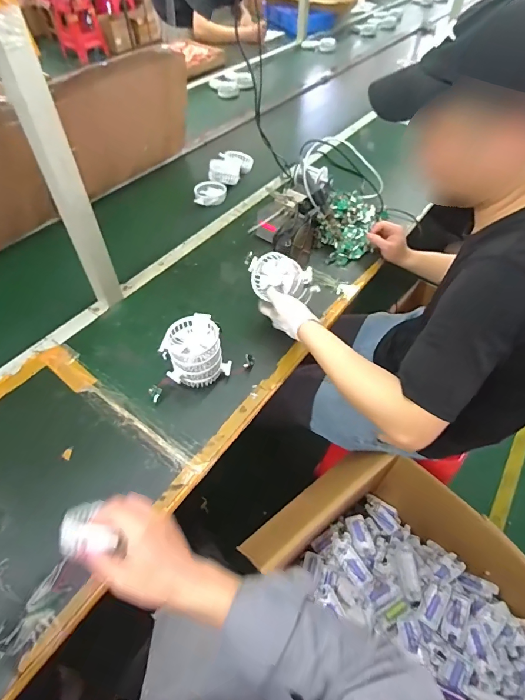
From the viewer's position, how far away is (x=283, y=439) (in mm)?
1248

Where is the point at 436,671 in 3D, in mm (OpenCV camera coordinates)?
(341, 631, 745)

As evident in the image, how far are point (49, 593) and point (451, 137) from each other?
0.824 m

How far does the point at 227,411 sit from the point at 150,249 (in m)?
0.603

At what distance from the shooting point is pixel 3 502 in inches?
22.53

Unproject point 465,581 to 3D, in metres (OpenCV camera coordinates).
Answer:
(0.454, 0.517, 0.848)

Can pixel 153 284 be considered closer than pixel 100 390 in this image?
No

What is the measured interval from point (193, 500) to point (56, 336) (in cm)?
68.7

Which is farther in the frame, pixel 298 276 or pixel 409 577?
pixel 409 577

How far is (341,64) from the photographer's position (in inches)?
85.62

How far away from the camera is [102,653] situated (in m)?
0.937

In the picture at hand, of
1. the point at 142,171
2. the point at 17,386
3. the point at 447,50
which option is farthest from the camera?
the point at 142,171

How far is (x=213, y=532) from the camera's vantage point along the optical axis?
1.182m

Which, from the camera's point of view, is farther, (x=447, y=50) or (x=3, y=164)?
(x=3, y=164)

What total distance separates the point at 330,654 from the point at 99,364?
58.2 centimetres

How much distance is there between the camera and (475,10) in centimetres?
46.0

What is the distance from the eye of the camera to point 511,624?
0.774 metres

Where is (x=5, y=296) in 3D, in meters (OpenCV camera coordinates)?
(-0.599, -0.124, 0.884)

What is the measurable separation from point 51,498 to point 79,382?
204 mm

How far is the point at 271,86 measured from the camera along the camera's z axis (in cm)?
194.3

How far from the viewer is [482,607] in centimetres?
79.0

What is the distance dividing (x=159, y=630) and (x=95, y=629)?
1.663 feet

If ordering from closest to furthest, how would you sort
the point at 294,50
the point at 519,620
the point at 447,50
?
1. the point at 447,50
2. the point at 519,620
3. the point at 294,50
